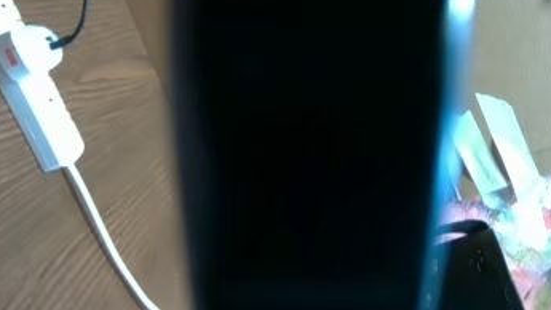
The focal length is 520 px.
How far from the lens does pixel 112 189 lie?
2.278ft

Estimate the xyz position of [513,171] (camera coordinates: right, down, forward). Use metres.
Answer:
(0.435, 0.031, 0.926)

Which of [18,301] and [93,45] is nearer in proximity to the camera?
[18,301]

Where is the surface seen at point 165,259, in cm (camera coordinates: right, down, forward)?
(-15.9, 15.2, 77.2)

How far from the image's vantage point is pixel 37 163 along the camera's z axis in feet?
1.87

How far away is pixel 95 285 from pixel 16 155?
0.17 m

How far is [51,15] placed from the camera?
0.68m

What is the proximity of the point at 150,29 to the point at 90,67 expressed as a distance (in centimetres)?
23.9

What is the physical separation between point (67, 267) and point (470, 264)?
446mm

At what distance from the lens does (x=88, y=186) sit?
0.65 metres

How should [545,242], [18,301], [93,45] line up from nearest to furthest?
[18,301]
[93,45]
[545,242]

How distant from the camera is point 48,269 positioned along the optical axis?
540 mm

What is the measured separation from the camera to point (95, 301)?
1.953ft

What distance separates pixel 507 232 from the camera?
3.208 ft

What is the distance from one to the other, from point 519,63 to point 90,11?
70.4 cm

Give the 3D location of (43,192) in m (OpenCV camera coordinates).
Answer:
(-0.246, 0.040, 0.568)

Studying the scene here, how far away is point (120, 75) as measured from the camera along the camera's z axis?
81.3 cm

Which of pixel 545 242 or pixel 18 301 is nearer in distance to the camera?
pixel 18 301

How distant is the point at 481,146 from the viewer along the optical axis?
3.008 ft

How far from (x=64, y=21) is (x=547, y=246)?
92.4 cm

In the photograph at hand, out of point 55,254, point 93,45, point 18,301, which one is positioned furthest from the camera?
point 93,45

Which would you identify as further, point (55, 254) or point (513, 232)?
point (513, 232)

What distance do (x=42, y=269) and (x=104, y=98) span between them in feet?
0.95
